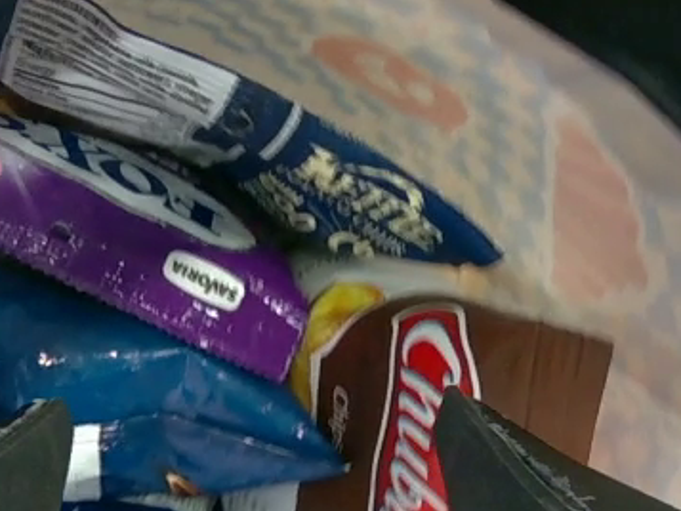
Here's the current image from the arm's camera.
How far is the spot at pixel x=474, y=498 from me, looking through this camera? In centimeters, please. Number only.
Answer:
13
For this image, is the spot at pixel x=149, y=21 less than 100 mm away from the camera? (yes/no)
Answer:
no
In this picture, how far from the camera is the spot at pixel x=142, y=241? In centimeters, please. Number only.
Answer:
20
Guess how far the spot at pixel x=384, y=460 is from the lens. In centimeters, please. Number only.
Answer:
20
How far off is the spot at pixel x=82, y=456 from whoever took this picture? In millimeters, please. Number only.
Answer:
196
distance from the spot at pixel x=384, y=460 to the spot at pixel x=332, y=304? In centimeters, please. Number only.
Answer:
5
